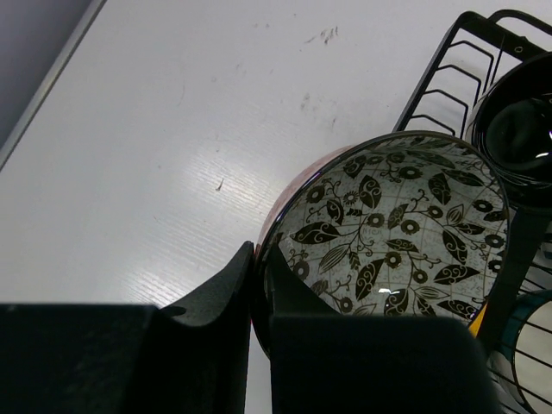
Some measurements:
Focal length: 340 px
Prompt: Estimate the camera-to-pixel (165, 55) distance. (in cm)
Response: 38.3 centimeters

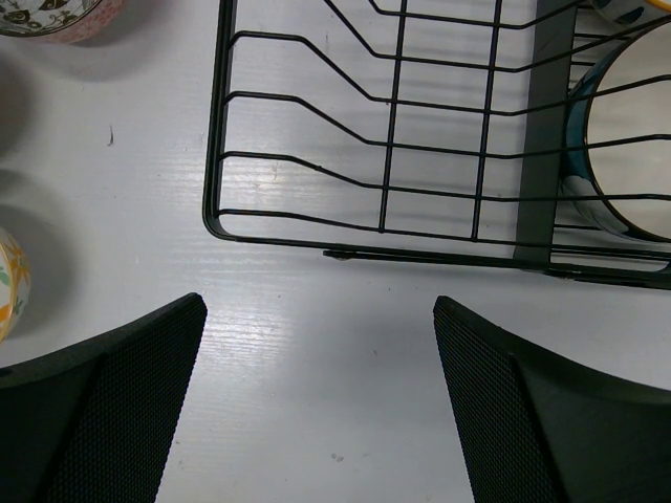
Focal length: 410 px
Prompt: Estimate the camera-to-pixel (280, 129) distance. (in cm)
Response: 28.8 centimeters

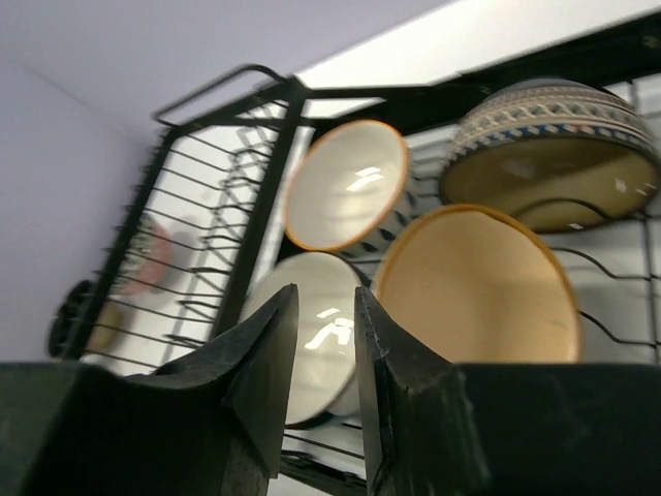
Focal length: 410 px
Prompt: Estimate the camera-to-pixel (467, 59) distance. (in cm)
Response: 38.9 centimeters

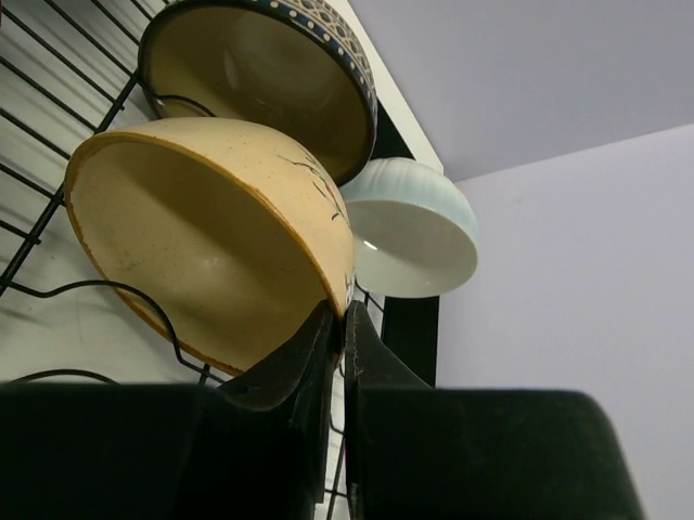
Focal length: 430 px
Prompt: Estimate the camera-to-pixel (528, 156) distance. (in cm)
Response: 60.8 centimeters

